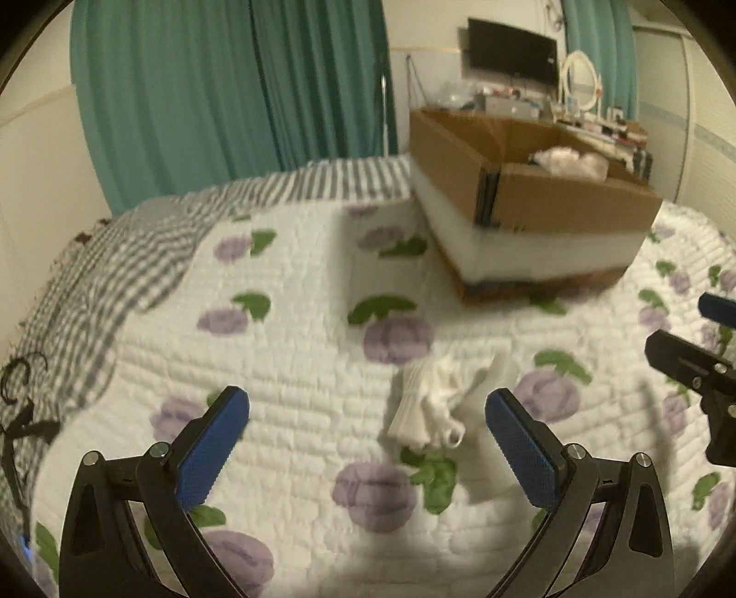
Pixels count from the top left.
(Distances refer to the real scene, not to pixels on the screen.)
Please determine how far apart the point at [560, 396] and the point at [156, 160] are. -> The real-world distance between the point at [560, 396] and the point at [156, 160] is approximately 1267 mm.
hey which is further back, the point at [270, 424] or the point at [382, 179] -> Of the point at [270, 424] and the point at [382, 179], the more remote from the camera is the point at [382, 179].
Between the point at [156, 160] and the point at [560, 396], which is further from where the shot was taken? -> Seen from the camera, of the point at [560, 396] and the point at [156, 160] the further one is the point at [156, 160].
